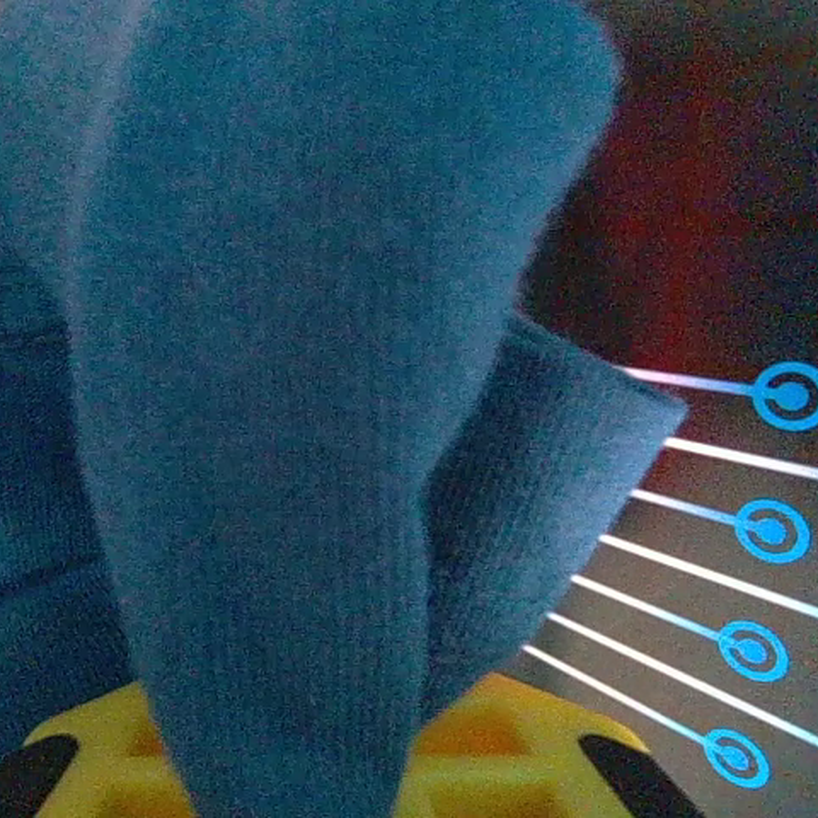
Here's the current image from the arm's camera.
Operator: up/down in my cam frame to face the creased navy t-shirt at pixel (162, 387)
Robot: up
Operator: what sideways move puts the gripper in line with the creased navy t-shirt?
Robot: left 15 millimetres
